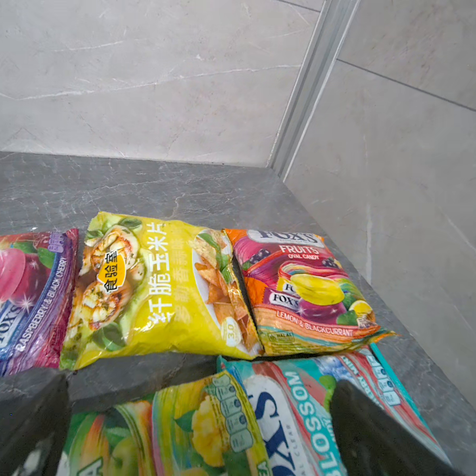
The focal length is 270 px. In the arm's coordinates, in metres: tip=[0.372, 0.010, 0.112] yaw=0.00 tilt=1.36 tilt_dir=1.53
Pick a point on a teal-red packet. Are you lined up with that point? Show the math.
Teal-red packet: at (299, 404)
Where the gripper would land if lowered straight down: (170, 458)
Gap right in the image ~ 0.081 m
Gap up in the image ~ 0.028 m
Image right, in the arm's axes = (cos(yaw), sin(yaw)) = (cos(0.00), sin(0.00)) = (1.000, 0.000)
Image up, in the arm's axes = (-sin(yaw), cos(yaw)) = (0.000, 1.000)
Move = gap right * image right + gap up * image up = 0.081 * (1.000, 0.000) + 0.028 * (0.000, 1.000) = (0.081, 0.028) m
Target = tip + move = (0.372, 0.010) + (0.081, 0.028) = (0.453, 0.038) m
Distance to move = sqrt(0.081**2 + 0.028**2) = 0.086 m
Lined up (within 0.02 m)? 0.086 >= 0.02, so no
